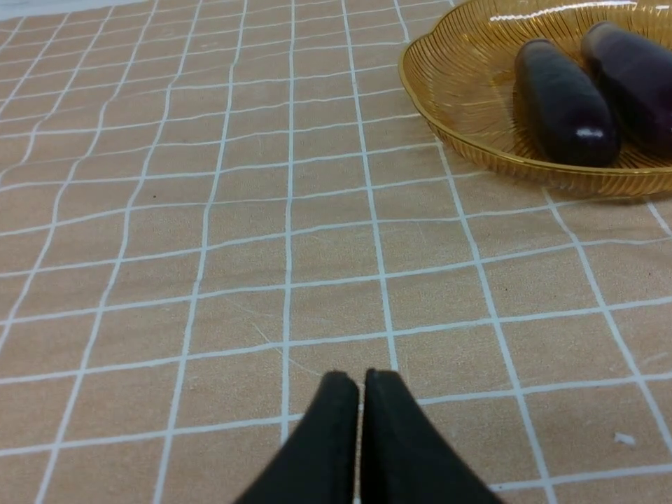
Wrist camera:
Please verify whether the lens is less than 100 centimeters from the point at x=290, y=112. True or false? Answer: True.
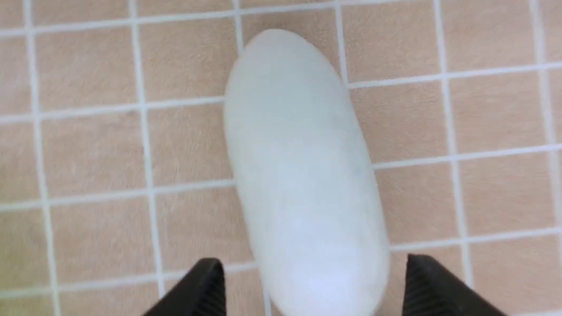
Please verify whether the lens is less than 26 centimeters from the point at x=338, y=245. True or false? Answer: True.
